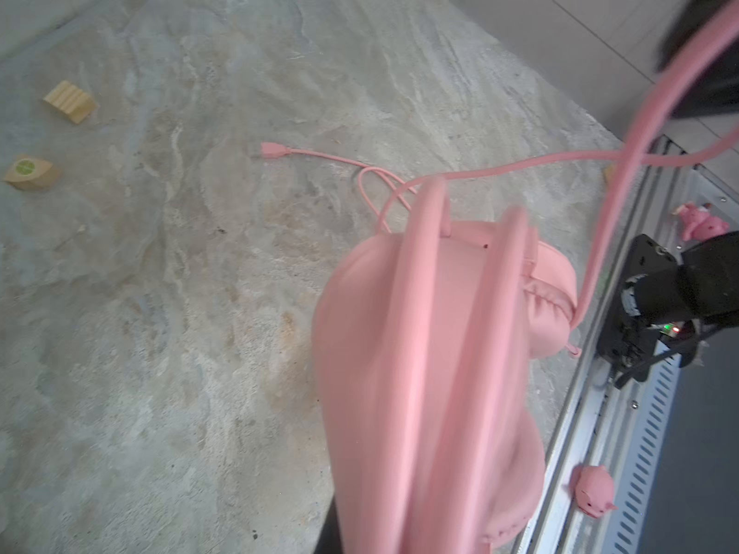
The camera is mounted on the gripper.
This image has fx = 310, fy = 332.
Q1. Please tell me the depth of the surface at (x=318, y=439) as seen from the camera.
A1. ~29.8 cm

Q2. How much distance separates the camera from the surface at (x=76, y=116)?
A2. ~32.6 cm

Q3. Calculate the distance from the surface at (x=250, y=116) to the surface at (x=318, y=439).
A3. ~35.7 cm

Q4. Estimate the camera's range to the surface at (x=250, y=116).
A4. ~38.4 cm

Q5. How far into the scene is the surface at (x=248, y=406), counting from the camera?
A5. ~29.1 cm

